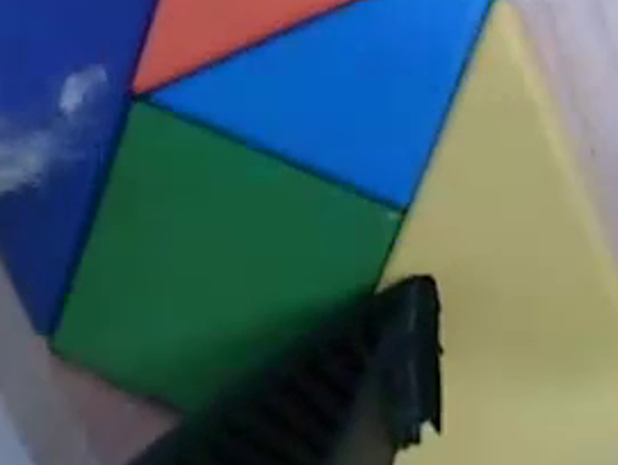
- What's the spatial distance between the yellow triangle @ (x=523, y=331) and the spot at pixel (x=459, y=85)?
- That's roughly 3.5 cm.
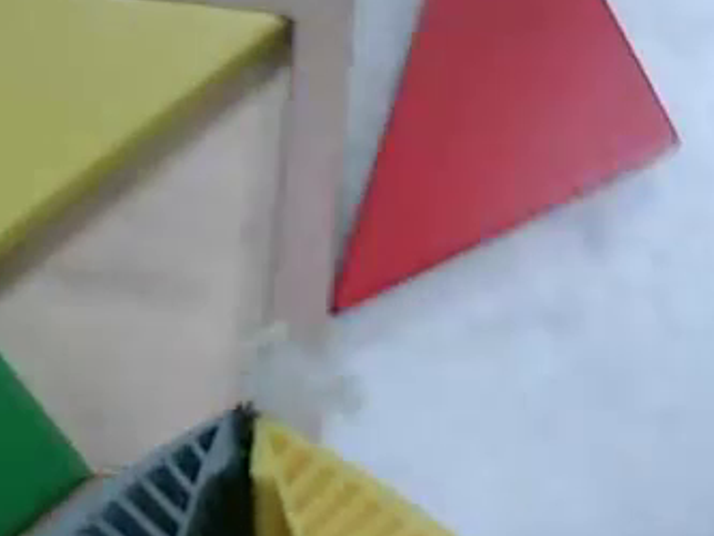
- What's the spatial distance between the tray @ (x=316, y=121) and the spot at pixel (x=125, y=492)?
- That's roughly 7.3 cm.
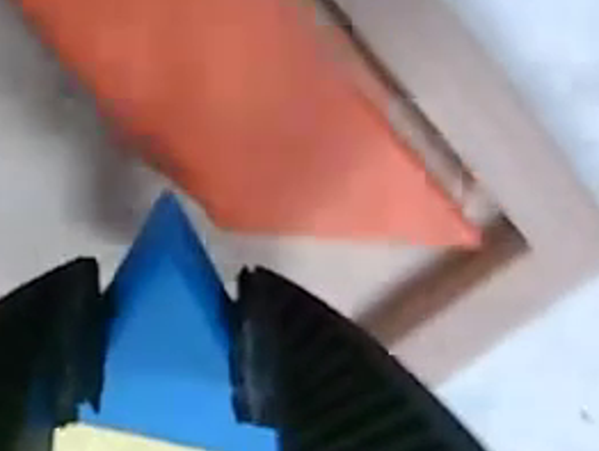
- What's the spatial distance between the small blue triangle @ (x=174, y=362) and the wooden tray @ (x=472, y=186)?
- That's roughly 5.2 cm.
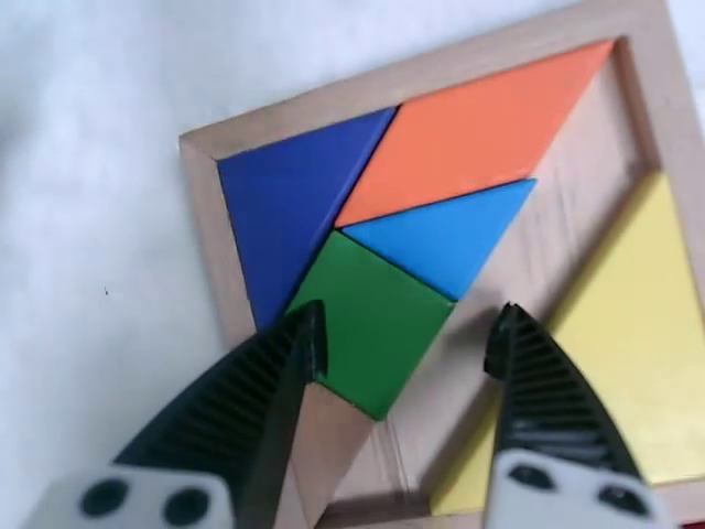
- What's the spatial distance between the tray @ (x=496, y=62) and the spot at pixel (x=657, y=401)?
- That's roughly 10.5 cm.
